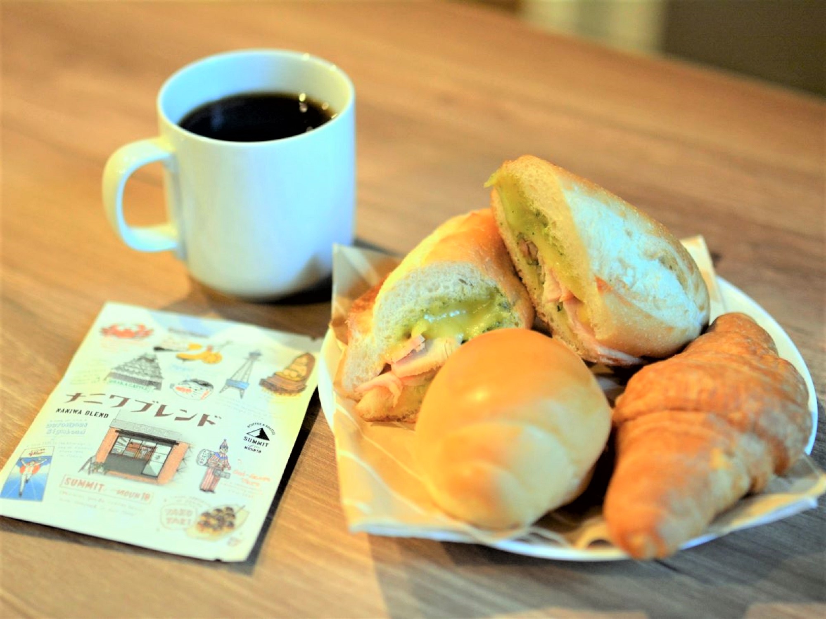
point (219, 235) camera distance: 0.53 metres
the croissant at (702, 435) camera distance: 0.42 metres
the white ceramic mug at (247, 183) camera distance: 0.52 metres
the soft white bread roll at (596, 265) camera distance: 0.47 metres
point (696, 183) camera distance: 0.66 metres
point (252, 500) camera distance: 0.46 metres
